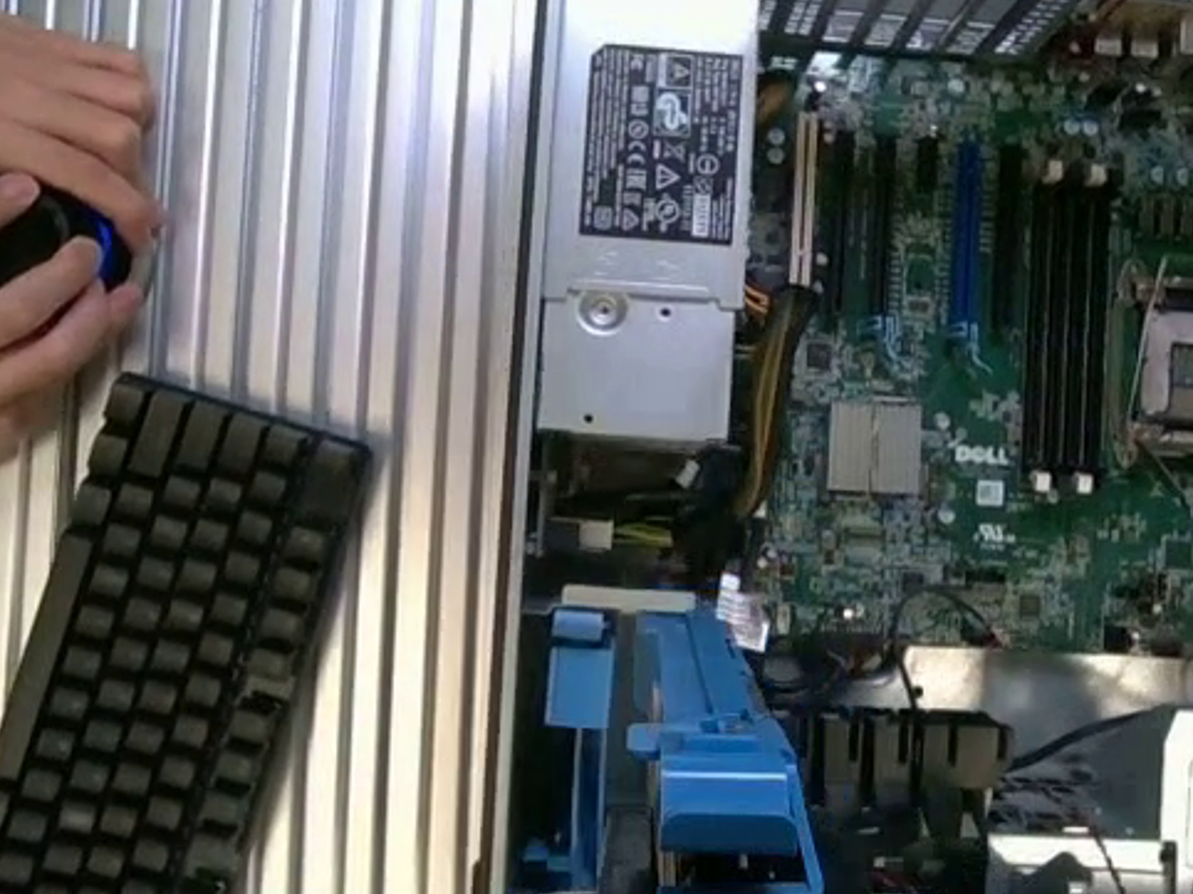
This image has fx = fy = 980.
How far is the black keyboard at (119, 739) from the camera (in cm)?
43.9
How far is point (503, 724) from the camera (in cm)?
30.9
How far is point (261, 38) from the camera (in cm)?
48.6
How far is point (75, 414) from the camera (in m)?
0.477
